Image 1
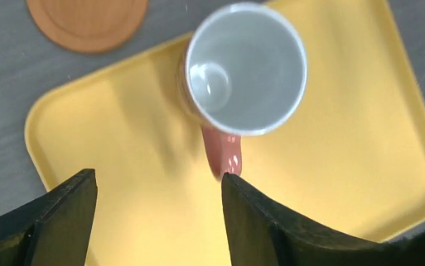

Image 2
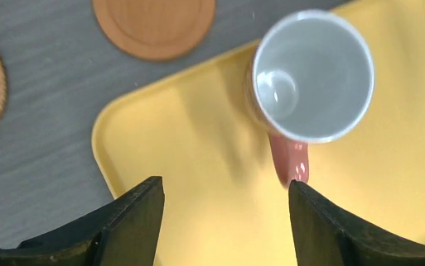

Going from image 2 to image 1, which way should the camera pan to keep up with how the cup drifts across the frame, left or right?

left

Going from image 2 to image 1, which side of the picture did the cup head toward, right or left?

left

